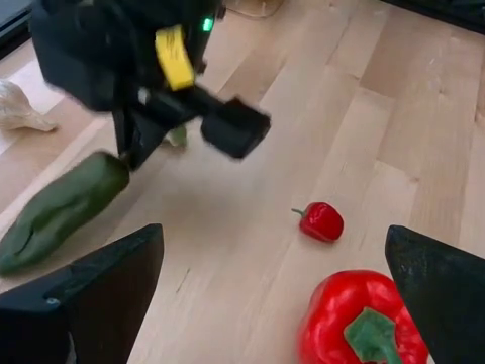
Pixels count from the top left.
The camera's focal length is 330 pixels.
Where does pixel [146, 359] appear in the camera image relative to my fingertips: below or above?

In the camera image, pixel [146, 359] is below the fingertips.

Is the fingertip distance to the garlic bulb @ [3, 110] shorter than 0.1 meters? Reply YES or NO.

NO

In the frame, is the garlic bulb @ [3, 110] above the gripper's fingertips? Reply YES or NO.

YES.

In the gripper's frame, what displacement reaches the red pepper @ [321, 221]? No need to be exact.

Move 5 centimeters to the right, 7 centimeters down and 15 centimeters forward.

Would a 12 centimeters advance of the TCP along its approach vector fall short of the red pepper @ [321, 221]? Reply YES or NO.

YES

